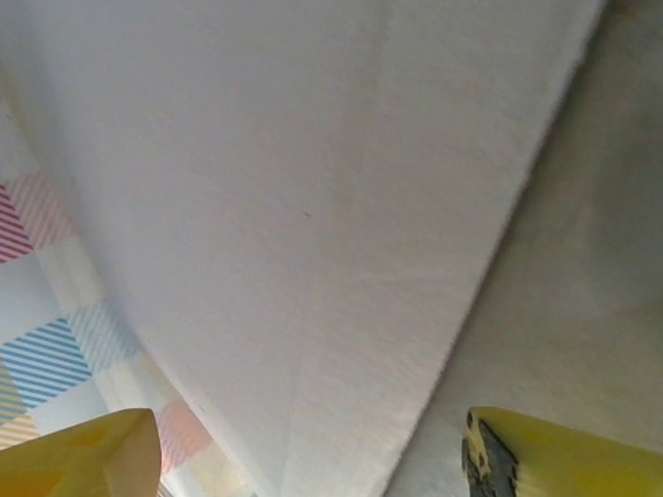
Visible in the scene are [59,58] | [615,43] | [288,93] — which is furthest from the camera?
[59,58]

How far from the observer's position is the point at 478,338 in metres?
0.102

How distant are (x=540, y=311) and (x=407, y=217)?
0.029 m

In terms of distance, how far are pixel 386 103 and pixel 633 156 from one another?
1.62 inches

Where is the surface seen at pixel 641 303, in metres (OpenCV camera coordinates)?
(0.042, 0.007, 0.074)

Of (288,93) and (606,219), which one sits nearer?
(606,219)

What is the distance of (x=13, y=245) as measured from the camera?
60.8cm

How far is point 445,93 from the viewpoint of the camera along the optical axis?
0.275ft

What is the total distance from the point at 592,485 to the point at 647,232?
0.033m

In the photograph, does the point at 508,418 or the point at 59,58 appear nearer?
the point at 508,418

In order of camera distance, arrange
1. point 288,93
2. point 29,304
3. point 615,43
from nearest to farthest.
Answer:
point 615,43, point 288,93, point 29,304

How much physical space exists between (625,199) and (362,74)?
4.8 centimetres

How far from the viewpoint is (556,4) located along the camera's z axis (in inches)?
2.60

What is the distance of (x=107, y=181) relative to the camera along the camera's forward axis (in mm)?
249

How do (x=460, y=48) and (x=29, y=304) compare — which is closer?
(x=460, y=48)

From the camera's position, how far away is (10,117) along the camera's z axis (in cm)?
37.3

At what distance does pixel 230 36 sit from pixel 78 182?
205 mm

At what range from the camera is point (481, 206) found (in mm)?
88

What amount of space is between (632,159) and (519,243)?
0.022m

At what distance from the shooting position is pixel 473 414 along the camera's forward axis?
0.089 meters

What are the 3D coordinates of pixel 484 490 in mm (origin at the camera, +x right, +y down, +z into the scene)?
(24, 38, 87)

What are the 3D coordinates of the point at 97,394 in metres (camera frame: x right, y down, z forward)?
(-0.298, 0.187, 0.672)

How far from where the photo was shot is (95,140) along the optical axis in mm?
238
